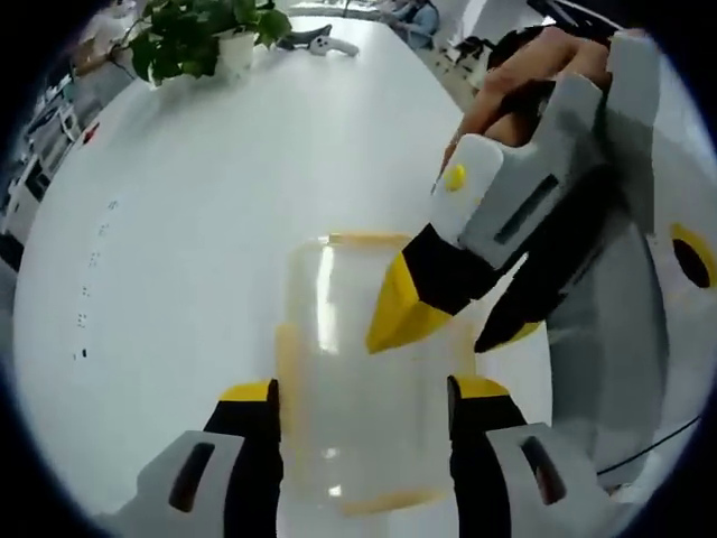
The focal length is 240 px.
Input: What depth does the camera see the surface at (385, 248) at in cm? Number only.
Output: 23.5
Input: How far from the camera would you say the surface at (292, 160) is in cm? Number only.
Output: 25.8
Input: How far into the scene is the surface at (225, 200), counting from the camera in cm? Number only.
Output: 22.1
